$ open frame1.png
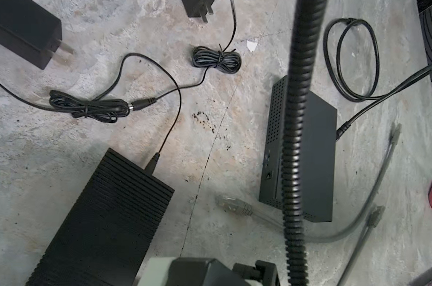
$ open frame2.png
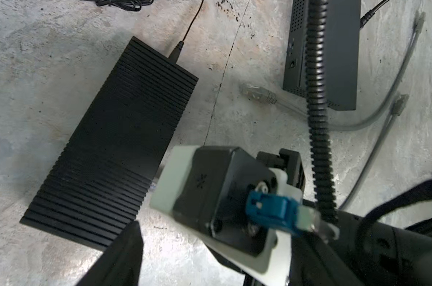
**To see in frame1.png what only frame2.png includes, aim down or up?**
down

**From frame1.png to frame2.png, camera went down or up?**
down

